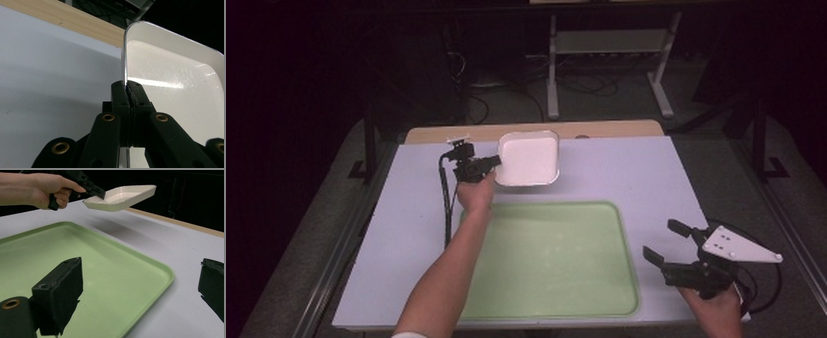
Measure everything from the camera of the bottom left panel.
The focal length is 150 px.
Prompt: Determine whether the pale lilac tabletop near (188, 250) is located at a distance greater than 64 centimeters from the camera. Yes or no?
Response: No.

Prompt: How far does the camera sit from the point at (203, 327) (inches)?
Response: About 7.5 inches.

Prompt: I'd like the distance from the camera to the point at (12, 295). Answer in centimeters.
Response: About 25.5 centimeters.

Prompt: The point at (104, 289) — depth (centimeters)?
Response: About 25.2 centimeters.

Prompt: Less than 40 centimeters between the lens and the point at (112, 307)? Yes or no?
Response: Yes.

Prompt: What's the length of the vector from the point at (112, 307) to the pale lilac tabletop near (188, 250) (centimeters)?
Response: About 23.0 centimeters.

